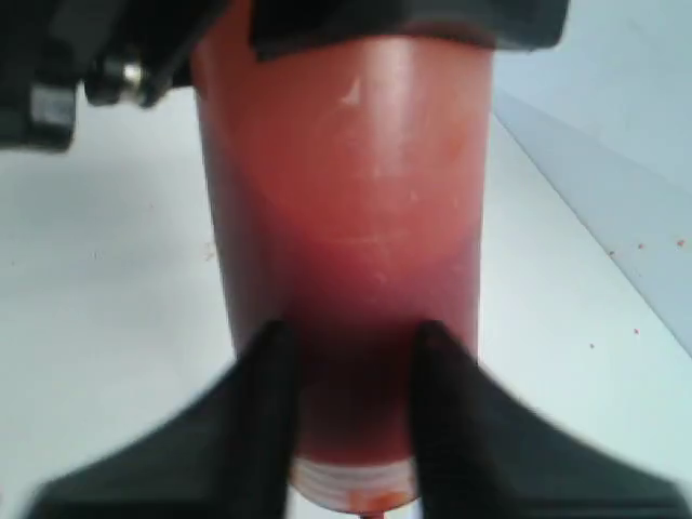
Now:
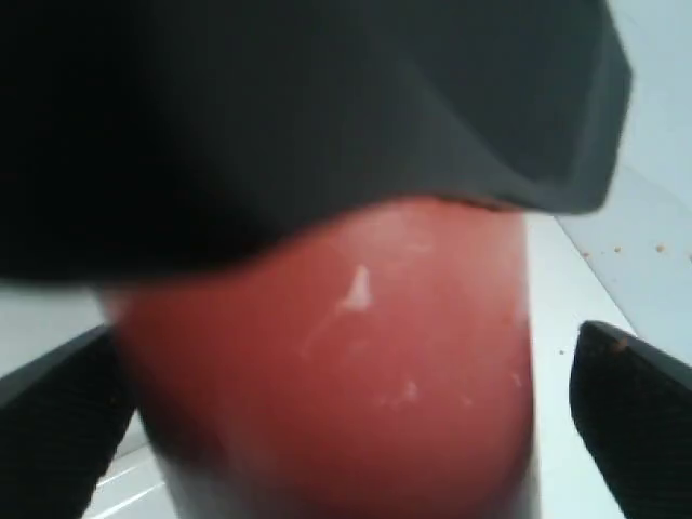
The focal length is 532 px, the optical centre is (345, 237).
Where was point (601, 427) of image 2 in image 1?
on the gripper
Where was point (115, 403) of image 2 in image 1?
on the gripper
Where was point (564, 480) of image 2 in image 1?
hidden
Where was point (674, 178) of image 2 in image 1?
out of view
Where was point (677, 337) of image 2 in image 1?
out of view
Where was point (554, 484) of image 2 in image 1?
hidden
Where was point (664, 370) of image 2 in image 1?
on the gripper
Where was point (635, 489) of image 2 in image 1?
on the gripper
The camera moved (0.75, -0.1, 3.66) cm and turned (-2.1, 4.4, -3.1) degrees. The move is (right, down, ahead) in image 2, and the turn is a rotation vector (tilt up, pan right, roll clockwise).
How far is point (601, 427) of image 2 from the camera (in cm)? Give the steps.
Same point in image 1: it moves with the camera, so can't triangulate
Estimated depth ~ 10.9 cm
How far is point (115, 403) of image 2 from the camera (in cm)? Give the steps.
Same point in image 1: it moves with the camera, so can't triangulate
Estimated depth ~ 11.2 cm
